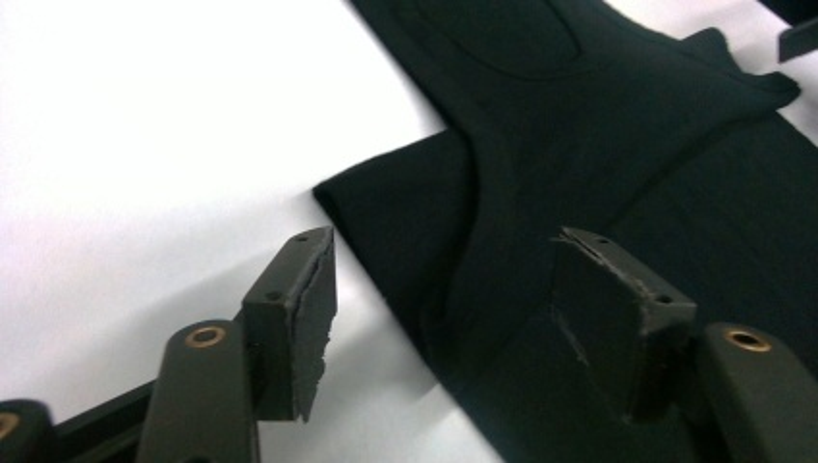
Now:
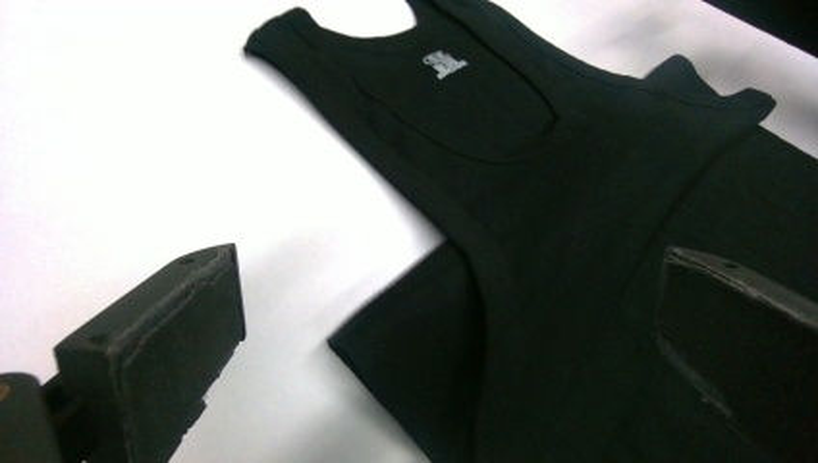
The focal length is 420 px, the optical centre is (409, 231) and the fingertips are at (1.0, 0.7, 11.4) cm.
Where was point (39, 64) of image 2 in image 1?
out of view
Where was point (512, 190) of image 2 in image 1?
[526, 99]
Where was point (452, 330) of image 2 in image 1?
[443, 203]
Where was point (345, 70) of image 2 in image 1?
out of view
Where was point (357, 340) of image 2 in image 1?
[345, 192]
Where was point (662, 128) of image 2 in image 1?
[684, 86]
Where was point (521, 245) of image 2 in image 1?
[526, 147]
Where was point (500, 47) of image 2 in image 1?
out of view
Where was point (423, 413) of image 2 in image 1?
[398, 270]
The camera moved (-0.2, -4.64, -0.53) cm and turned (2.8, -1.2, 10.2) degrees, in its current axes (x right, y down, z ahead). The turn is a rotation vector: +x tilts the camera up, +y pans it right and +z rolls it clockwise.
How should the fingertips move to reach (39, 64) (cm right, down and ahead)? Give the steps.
Match in image 1: out of view, so can't triangulate
Estimated depth: about 21.7 cm
Right of the camera: about -19.3 cm
Down from the camera: about -8.7 cm
Offset = (right, down, depth) - fingertips = (-19.3, -8.7, 21.7) - (1.0, 0.7, 11.4) = (-20.3, -9.4, 10.3) cm
Between the fingers? no
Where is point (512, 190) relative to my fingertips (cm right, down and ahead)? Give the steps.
Match in image 1: (526, 99)
Lens distortion: small
Without the rotation = (526, 99) rotated by (-2.8, 1.2, -10.2) degrees = (510, 101)
Shift in y = 101 - 190 = -89 px
Pixels from centre = 101 - 231 = -130 px
Depth = (focal length * move down - pixels from centre * move ahead) / shift = (420 * (-4.64) - (-130) * (-0.53)) / (-89) = (-1948.8 - 68.9) / (-89) = -2017.7 / (-89) = 22.7 cm
Right of the camera = (x - centre x) * depth / focal length = (512 - 409) * 22.7 / 420 = 5.6 cm
Down from the camera = (y - centre y) * depth / focal length = (190 - 231) * 22.7 / 420 = -2.2 cm
Offset = (right, down, depth) - fingertips = (5.6, -2.2, 22.7) - (1.0, 0.7, 11.4) = (4.6, -2.9, 11.3) cm
Between the fingers? no
